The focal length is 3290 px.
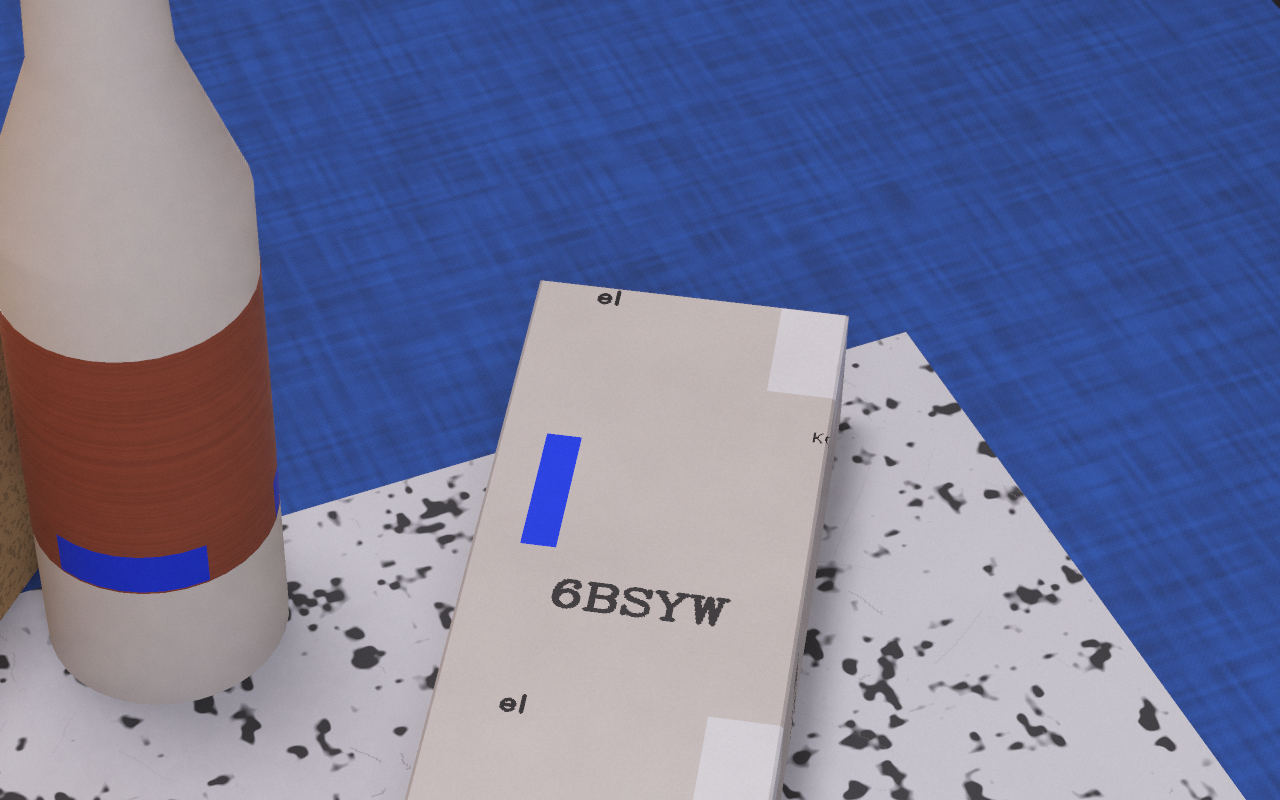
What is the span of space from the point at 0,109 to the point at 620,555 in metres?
0.283

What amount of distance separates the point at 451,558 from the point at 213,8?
0.243 m

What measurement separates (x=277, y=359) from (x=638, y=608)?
0.163 m

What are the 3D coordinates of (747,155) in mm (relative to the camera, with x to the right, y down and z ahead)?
(31, -71, 958)

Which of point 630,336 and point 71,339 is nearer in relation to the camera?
point 71,339

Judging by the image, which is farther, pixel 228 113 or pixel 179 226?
pixel 228 113

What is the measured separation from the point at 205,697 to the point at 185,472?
7.8cm

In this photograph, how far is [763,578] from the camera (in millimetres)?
785

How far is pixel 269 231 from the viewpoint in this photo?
3.052 ft

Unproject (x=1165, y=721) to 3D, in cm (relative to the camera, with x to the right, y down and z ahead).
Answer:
(12.9, 7.9, 80.5)

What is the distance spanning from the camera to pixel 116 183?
0.698 metres

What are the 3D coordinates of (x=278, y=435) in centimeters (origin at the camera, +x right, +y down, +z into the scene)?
(-9.6, 0.9, 87.2)

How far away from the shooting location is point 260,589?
31.35 inches

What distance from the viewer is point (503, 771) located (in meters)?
0.741

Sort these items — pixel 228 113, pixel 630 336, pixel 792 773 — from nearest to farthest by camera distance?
pixel 792 773 < pixel 630 336 < pixel 228 113

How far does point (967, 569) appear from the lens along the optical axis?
2.758 ft

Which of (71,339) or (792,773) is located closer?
(71,339)

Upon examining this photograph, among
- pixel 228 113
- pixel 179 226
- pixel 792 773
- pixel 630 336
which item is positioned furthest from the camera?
pixel 228 113

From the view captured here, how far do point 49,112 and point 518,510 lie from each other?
167 mm

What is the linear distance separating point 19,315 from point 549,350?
0.162 m

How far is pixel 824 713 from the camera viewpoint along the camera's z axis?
0.805 meters

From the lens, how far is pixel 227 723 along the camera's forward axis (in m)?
0.800

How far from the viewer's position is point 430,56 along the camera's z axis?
98.9 cm
